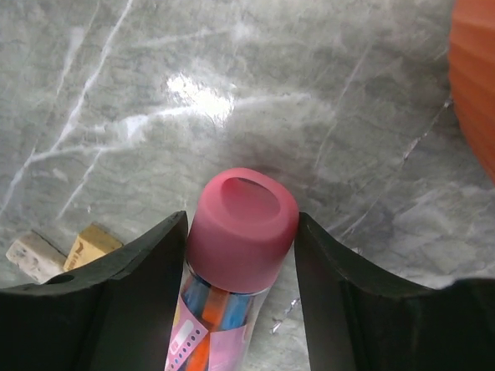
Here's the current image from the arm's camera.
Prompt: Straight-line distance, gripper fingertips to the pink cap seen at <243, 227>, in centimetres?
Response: The gap is 2.7 cm.

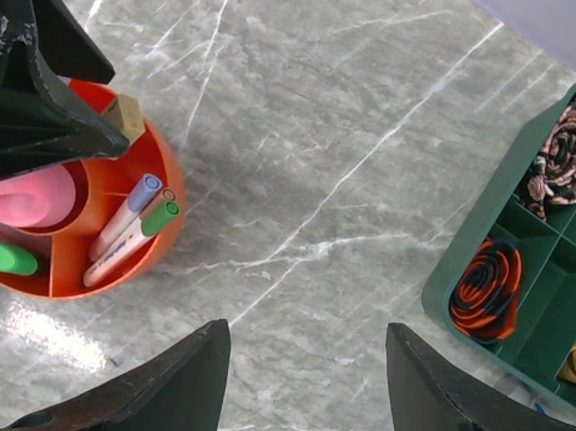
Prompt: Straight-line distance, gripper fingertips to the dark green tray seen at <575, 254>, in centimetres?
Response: The gap is 34.7 cm.

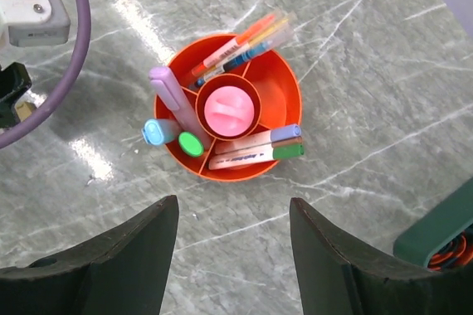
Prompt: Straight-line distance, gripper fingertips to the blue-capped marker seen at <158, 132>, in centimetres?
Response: The gap is 15.3 cm.

